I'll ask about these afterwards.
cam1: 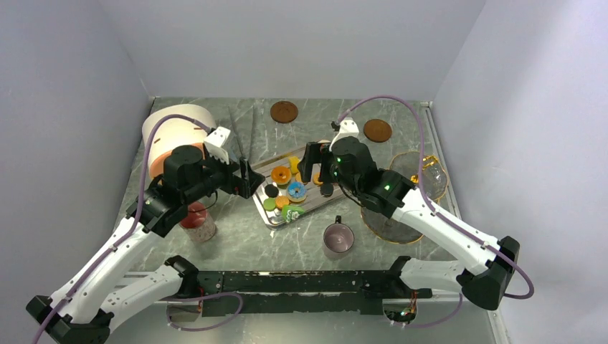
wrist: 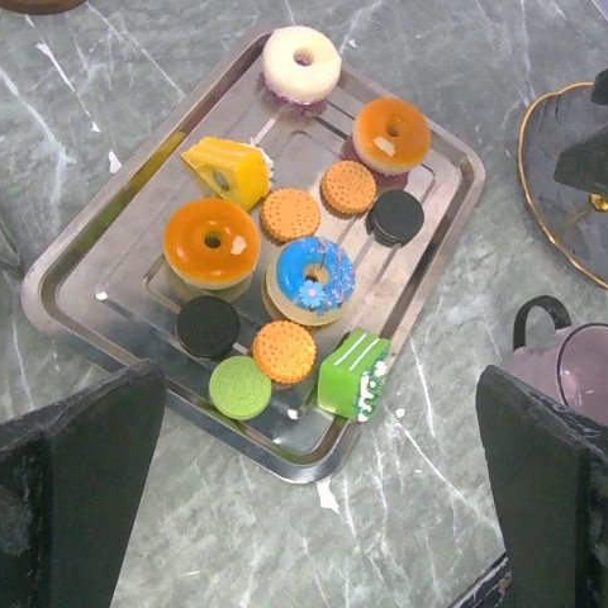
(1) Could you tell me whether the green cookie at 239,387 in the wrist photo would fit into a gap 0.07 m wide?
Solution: Yes.
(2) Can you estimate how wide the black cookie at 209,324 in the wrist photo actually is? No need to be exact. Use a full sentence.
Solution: The black cookie at 209,324 in the wrist photo has a width of 0.04 m.
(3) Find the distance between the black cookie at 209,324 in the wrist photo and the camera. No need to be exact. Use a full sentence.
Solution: Relative to the camera, the black cookie at 209,324 in the wrist photo sits at a depth of 0.40 m.
